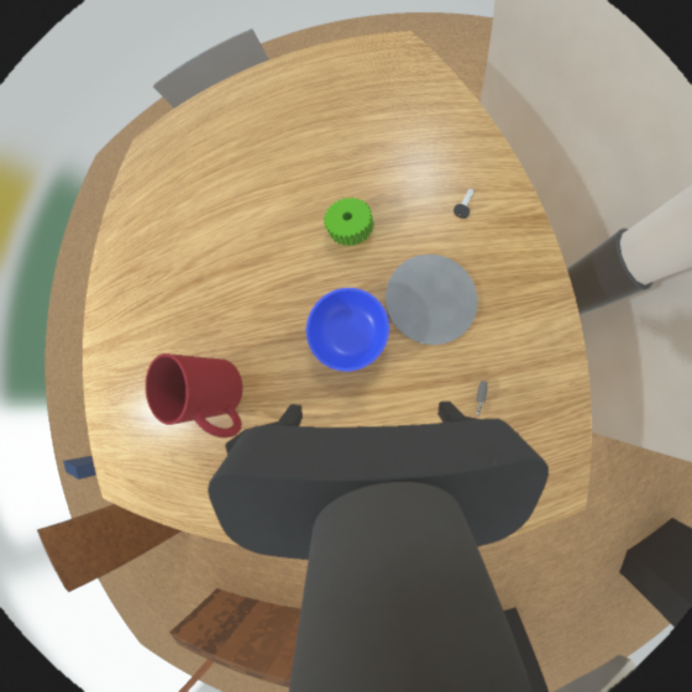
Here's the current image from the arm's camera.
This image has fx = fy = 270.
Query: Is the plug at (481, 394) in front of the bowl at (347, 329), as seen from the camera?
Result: yes
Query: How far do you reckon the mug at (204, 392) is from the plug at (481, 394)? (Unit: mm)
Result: 269 millimetres
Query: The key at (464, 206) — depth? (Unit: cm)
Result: 26.5 centimetres
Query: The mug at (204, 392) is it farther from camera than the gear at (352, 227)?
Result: no
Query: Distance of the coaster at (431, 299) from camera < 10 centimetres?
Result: no
